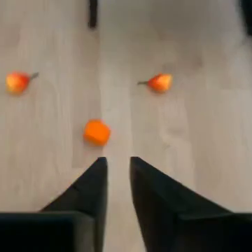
Checking: how far is the point at (6,152) from the orange ball at (96,132)? I need it in millimeters. Number only.
138
What's the range from the camera to the orange ball at (96,132)? I need it in millimeters. Number only.
318
What's the depth to the point at (204,194)? I need it in millimeters. Number only.
359
